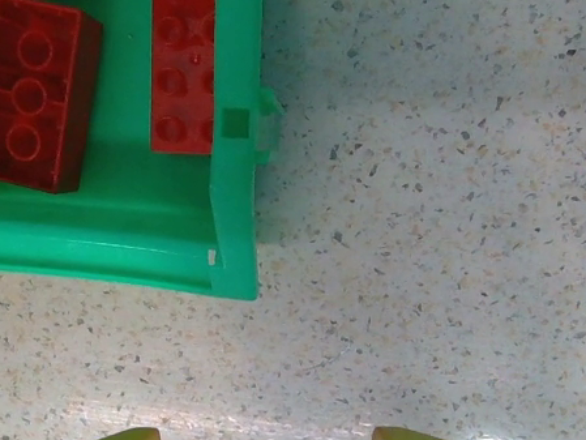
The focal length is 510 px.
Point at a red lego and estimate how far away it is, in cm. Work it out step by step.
Pixel: (45, 46)
Opposite edges: (24, 185), (50, 5)
Size in the image = sqrt((50 - 24)^2 + (185 - 5)^2) = 182 px
Physical size ≈ 6.3 cm
Depth = focal length * physical size / size in the image = 510 * 6.3 / 182 = 17.7 cm
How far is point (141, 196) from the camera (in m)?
0.200
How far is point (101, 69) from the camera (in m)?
0.196
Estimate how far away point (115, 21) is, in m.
0.192
